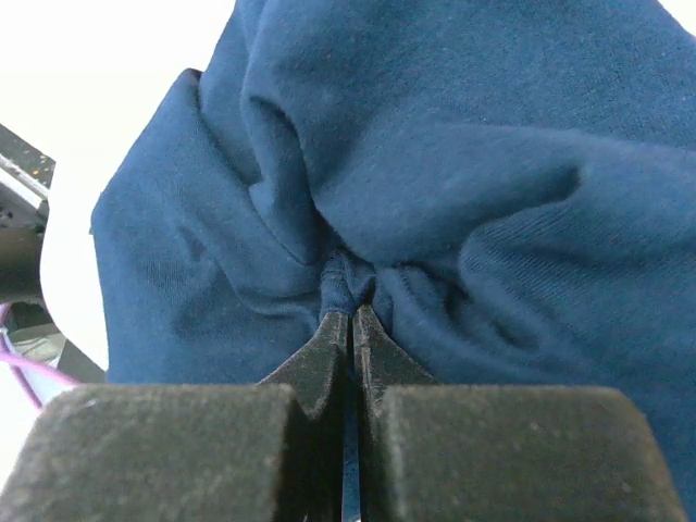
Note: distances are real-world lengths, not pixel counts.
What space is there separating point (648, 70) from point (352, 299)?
3.73 inches

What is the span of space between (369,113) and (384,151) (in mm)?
11

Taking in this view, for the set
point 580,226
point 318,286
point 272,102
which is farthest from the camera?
point 318,286

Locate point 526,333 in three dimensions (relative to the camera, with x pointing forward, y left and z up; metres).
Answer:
(0.101, -0.041, -0.016)

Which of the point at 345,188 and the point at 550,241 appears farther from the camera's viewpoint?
the point at 345,188

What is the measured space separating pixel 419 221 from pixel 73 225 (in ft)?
0.673

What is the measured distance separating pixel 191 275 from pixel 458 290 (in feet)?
0.280

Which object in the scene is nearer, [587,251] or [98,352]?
[587,251]

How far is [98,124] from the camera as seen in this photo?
348 mm

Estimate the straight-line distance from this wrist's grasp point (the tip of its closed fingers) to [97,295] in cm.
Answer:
16.6

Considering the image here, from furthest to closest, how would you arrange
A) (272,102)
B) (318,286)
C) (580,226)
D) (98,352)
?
(98,352) → (318,286) → (272,102) → (580,226)

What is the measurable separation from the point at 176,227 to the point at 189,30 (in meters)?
0.238

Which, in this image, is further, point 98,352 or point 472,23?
point 98,352

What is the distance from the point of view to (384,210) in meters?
0.112

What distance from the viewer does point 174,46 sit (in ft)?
1.028

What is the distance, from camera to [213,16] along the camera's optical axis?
0.980 feet

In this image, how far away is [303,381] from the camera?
0.269 feet

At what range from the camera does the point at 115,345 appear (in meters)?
0.153

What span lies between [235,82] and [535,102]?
0.091 meters

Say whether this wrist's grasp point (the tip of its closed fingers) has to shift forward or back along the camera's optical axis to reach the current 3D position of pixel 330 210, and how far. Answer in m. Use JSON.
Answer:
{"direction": "back", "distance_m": 0.029}

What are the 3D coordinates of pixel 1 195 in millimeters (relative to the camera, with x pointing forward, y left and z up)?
(389, 326, 66)

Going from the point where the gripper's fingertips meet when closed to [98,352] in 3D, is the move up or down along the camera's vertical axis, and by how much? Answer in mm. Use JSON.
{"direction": "down", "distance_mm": 29}

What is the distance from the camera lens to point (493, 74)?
104mm

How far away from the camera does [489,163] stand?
0.098 metres

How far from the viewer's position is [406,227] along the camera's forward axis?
10.9cm

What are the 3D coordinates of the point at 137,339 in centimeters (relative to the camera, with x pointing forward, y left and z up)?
(14.5, 7.5, -2.5)

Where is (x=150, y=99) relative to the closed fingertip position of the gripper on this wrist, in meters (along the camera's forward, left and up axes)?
(0.177, 0.157, 0.145)
